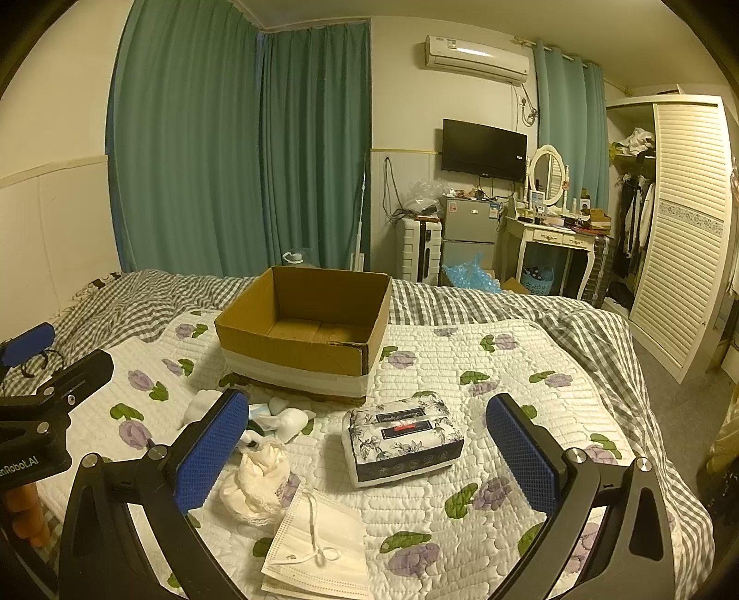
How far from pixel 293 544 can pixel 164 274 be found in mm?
934

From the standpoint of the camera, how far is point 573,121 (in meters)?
1.603

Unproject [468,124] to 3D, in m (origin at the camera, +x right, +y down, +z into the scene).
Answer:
(0.779, -1.444, 1.783)

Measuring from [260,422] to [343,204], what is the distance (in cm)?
221.9

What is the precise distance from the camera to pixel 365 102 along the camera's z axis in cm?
186.7

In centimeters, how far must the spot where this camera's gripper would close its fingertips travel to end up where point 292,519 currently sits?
16.8

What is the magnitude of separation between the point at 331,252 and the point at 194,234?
126.7cm

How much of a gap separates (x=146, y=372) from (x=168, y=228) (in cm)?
115.2

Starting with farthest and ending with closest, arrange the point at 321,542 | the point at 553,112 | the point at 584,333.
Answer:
the point at 553,112
the point at 584,333
the point at 321,542

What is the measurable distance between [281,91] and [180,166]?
133.7 centimetres

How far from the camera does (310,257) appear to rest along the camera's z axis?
244.6cm

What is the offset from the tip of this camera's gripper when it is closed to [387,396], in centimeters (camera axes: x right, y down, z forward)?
(2.7, 8.9, 26.9)

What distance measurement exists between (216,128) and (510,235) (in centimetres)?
225.8

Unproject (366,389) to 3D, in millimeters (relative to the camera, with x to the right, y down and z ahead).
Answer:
(-3, 104, 364)

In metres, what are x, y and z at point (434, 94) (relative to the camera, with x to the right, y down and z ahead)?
(0.531, -1.721, 1.764)

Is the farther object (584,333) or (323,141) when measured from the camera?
(323,141)

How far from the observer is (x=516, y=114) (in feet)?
5.724

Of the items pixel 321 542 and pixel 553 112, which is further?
pixel 553 112

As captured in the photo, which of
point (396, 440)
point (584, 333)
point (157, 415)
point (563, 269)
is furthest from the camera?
point (563, 269)

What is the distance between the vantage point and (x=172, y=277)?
0.781 meters

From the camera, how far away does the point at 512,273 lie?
6.684ft

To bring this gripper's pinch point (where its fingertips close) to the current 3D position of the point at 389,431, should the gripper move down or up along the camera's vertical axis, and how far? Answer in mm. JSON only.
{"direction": "down", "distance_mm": 88}

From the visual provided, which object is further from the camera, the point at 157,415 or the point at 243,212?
the point at 243,212

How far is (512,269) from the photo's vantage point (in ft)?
6.635

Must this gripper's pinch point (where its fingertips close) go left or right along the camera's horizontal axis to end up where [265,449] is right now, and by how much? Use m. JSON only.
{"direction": "left", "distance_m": 0.108}

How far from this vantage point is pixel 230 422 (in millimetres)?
91

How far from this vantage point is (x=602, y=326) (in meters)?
0.400
